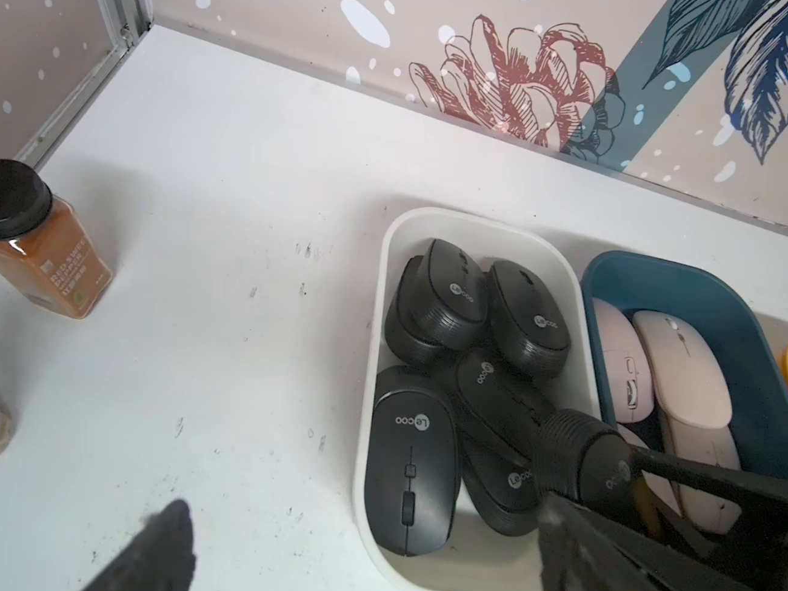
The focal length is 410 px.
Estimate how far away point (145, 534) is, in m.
0.080
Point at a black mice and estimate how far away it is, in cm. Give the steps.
Position in the image: (412, 453)
Opposite edges: (367, 457), (458, 466)
Size in the image = sqrt((458 - 367)^2 + (466 - 457)^2) = 91 px
Physical size: about 5.5 cm
Depth = focal length * physical size / size in the image = 410 * 5.5 / 91 = 24.8 cm
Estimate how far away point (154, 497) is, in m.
0.260
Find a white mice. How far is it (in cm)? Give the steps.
Position in the image: (691, 390)
Opposite edges: (668, 314), (702, 427)
Size in the image = sqrt((702 - 668)^2 + (427 - 314)^2) = 118 px
Physical size: about 9.6 cm
Depth = focal length * physical size / size in the image = 410 * 9.6 / 118 = 33.4 cm
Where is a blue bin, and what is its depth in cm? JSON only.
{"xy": [639, 282], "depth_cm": 37.5}
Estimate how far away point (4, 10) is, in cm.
35.1
